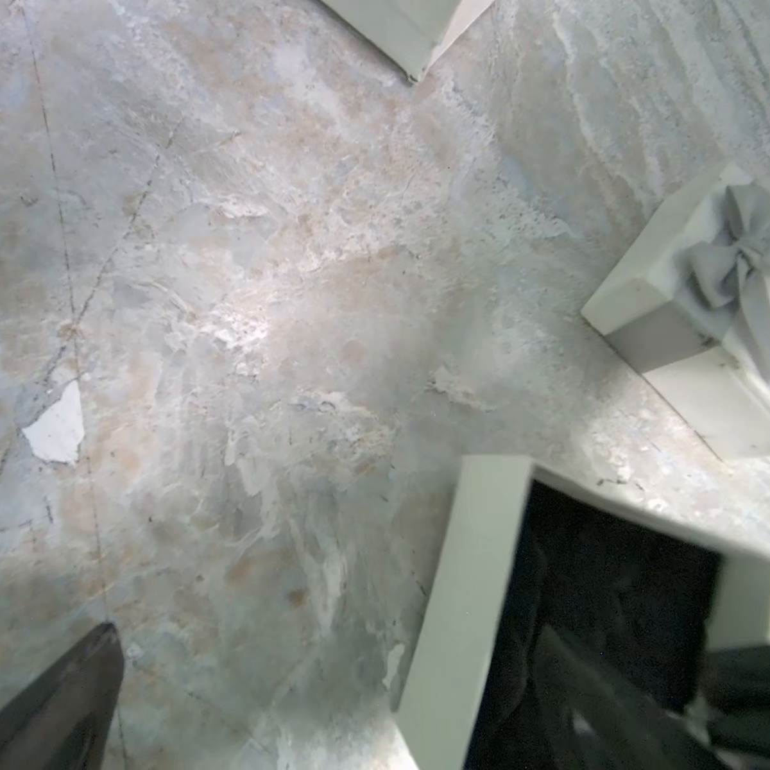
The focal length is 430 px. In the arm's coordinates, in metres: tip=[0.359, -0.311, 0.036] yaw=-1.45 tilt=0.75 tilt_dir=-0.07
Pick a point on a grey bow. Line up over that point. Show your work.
Grey bow: pixel (745, 260)
Spot straight below the gripper: (314, 612)
Gap right in the image ≈ 0.142 m
Gap up in the image ≈ 0.103 m
Image right, in the arm's axes = (cos(yaw), sin(yaw)) = (cos(-1.45), sin(-1.45)) = (0.121, -0.993)
Image up, in the arm's axes = (-sin(yaw), cos(yaw)) = (0.993, 0.121)
Move = gap right × image right + gap up × image up = 0.142 × (0.121, -0.993) + 0.103 × (0.993, 0.121) = (0.119, -0.129) m
Target = tip + move = (0.359, -0.311) + (0.119, -0.129) = (0.478, -0.440) m
Distance to move = √(0.119² + (-0.129)²) = 0.176 m
Lined up already (within 0.02 m)? 0.176 ≥ 0.02, so no
